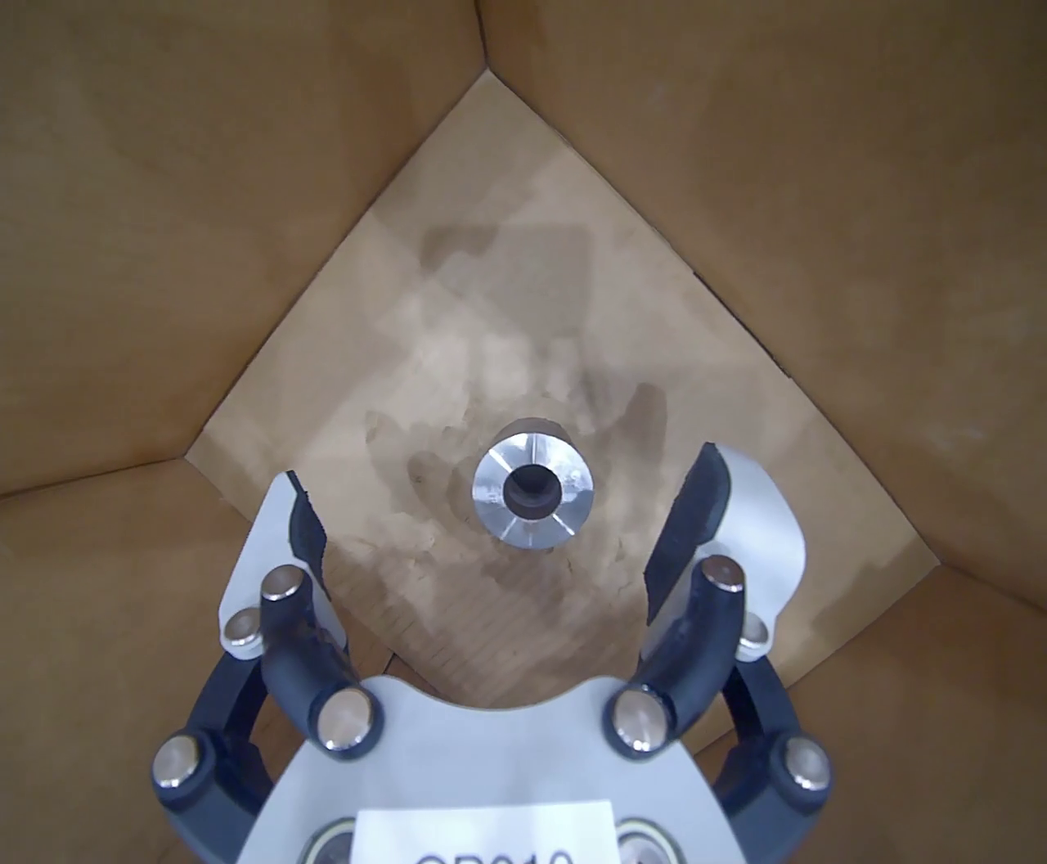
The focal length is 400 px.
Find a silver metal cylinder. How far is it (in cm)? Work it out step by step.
Pixel: (532, 484)
Edge pixels: (496, 436), (565, 540)
Apparent span = sqrt((565 - 496)^2 + (540 - 436)^2) = 125 px
Actual span: about 4.1 cm
Depth = focal length * actual span / apparent span = 400 * 4.1 / 125 = 13.1 cm
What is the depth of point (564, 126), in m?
0.142
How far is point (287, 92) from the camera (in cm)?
9.6
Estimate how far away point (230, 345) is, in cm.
15.6
